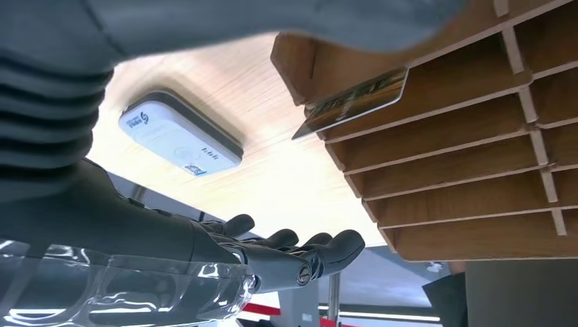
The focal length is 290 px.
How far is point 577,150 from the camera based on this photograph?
125 millimetres

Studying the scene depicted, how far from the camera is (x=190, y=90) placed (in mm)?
299

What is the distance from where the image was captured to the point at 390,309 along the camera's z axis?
5.995m

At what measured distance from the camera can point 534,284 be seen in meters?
0.243

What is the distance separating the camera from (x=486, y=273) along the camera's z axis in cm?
27.0

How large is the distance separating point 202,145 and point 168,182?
0.195m

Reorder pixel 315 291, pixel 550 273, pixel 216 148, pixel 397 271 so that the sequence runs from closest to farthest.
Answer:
pixel 550 273
pixel 216 148
pixel 315 291
pixel 397 271

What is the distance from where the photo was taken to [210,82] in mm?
286

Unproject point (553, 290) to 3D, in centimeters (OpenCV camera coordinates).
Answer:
(21.2, 9.9, 23.3)

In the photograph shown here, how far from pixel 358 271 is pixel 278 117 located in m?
4.287

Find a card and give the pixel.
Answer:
(354,102)

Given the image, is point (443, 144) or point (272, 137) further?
point (272, 137)

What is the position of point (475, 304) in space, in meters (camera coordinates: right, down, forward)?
(0.167, 0.123, 0.259)

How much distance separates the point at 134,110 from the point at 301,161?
0.205m

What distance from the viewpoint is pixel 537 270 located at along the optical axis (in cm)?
24.9

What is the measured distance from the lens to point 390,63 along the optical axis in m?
0.126

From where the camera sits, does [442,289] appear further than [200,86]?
Yes

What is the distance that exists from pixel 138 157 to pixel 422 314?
6865 millimetres
